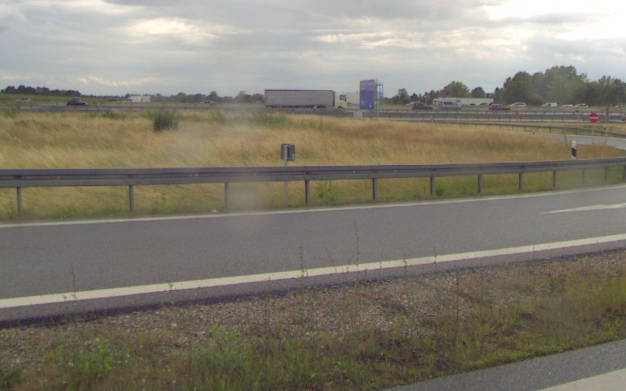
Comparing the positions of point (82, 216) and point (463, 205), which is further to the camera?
point (463, 205)

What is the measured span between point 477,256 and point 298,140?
22.5 meters

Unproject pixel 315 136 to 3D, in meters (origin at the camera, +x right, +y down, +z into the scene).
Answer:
(0.09, -2.58, 30.68)

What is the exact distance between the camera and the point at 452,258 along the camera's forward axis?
792 centimetres

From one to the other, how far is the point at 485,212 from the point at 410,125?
40974mm

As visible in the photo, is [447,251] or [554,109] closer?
[447,251]

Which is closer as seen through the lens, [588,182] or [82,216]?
[82,216]

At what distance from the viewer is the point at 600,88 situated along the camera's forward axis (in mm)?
53845

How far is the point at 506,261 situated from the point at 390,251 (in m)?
1.27

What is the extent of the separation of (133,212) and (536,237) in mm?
6231

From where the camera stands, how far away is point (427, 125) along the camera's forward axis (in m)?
53.1

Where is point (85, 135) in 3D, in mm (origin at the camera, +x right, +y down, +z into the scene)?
(-11695, -2930, 33784)

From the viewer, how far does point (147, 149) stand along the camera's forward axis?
2729cm

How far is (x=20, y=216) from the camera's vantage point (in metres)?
10.2

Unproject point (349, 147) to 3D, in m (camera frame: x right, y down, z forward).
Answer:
(1.66, -2.19, 31.58)

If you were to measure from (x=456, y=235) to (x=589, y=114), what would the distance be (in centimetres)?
4963

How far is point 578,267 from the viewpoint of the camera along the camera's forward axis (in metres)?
6.92

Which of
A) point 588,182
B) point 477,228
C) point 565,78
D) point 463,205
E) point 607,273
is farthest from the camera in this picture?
point 565,78

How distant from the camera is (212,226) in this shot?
967 centimetres

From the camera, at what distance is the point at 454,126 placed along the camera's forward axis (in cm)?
5128

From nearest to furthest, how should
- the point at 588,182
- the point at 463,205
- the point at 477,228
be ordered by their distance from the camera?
1. the point at 477,228
2. the point at 463,205
3. the point at 588,182

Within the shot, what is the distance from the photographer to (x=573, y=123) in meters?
54.8

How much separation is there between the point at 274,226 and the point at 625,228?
5.11 m
